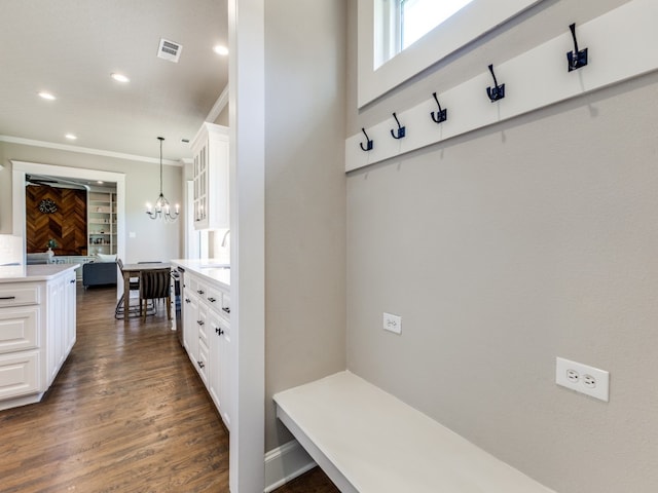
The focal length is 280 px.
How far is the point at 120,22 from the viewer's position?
231 cm

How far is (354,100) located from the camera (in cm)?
157

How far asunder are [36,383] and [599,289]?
3193mm

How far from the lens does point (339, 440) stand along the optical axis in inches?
43.8

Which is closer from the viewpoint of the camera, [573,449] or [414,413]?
[573,449]

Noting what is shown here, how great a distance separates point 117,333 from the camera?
3535 millimetres

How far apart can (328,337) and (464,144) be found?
1.15 m

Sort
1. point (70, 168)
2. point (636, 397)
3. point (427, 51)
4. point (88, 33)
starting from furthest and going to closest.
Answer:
point (70, 168) → point (88, 33) → point (427, 51) → point (636, 397)

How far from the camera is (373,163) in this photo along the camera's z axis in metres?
1.46

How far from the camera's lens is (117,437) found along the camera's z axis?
5.58ft

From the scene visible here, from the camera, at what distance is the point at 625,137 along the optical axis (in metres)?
0.74

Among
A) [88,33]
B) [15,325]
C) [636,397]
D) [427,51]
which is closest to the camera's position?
[636,397]

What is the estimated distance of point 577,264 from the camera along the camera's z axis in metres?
0.82

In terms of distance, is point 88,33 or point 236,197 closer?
point 236,197

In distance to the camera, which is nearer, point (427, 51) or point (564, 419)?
point (564, 419)

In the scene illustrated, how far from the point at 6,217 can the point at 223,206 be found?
4669 millimetres

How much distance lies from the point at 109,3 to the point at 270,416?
3.05 meters

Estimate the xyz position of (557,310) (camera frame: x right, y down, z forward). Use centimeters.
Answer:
(69, 19, 86)

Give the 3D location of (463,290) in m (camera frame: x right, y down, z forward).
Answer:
(0.52, 0.17, 1.10)

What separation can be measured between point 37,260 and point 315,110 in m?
9.15

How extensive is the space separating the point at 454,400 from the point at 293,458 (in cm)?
87

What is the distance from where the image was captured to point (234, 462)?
130 cm

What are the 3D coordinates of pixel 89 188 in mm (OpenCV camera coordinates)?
(-7111, -1728, 8477)
